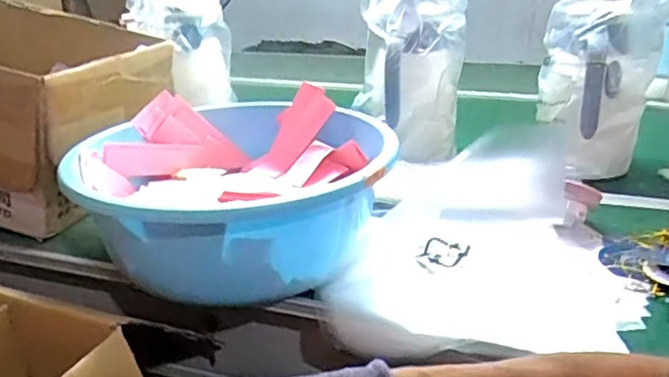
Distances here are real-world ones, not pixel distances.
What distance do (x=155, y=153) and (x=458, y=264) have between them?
39.8 centimetres

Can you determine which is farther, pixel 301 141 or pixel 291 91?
pixel 291 91

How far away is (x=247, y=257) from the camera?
56.2cm

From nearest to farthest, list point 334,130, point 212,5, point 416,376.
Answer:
point 416,376 → point 334,130 → point 212,5

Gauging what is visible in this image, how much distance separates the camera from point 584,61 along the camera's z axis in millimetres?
842

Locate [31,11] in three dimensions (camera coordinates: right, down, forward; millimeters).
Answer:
(-471, -275, 952)

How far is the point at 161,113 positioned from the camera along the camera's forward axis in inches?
31.32

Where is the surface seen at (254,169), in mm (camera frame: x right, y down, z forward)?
(-106, -25, 813)

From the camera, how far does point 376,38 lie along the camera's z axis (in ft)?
3.068

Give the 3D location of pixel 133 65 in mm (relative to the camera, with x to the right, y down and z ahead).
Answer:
(-271, -166, 826)

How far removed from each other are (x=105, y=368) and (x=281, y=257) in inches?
7.01

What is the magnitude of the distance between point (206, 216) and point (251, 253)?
0.056 meters

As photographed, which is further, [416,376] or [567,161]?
[567,161]

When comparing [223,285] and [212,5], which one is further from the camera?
[212,5]

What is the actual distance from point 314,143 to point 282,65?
99.8 centimetres

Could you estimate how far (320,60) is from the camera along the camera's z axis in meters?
1.681

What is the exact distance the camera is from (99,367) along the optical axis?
1.509 feet

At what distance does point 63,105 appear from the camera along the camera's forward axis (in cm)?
72.4

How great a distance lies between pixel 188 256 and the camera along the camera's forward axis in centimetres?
56.9

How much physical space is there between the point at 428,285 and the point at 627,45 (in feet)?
1.513

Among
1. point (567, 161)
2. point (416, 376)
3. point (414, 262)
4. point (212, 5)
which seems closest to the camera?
point (416, 376)

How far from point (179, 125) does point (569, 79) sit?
54.7 cm

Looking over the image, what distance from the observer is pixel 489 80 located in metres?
1.414
